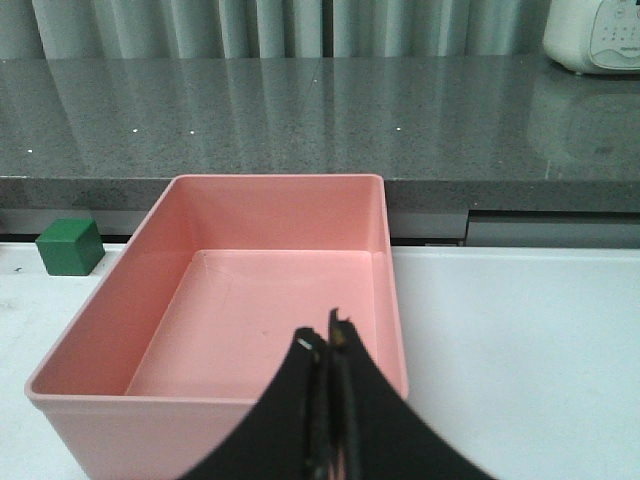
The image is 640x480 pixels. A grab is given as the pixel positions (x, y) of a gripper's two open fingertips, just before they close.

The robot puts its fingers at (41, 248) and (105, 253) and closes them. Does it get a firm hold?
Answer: Yes

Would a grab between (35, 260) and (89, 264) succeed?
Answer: Yes

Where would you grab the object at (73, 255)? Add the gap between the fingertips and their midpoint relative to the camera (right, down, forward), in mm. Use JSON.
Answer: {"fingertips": [[35, 252], [112, 248]], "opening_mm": 87, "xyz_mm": [-287, 26, 587]}

